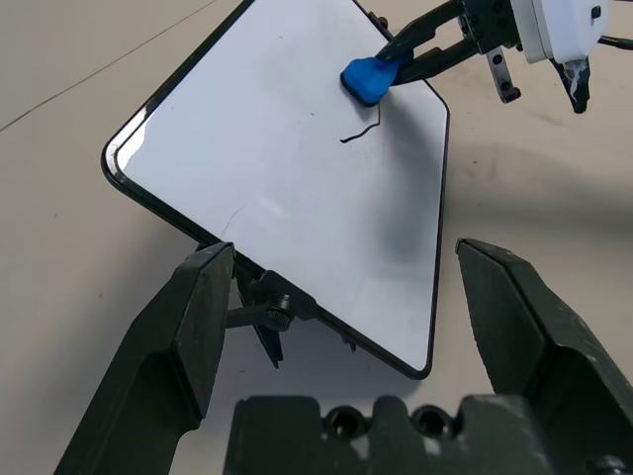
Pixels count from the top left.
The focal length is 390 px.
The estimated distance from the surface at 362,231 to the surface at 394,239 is 3.0 centimetres.
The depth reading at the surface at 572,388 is 7.2 centimetres.
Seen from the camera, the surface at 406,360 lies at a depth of 22.7 centimetres.
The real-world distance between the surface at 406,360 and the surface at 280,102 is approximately 17.1 centimetres.
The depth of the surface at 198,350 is 8.8 centimetres.
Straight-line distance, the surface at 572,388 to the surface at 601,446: 1.0 centimetres.
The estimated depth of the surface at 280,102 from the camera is 23.7 centimetres.
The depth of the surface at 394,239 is 26.5 centimetres.
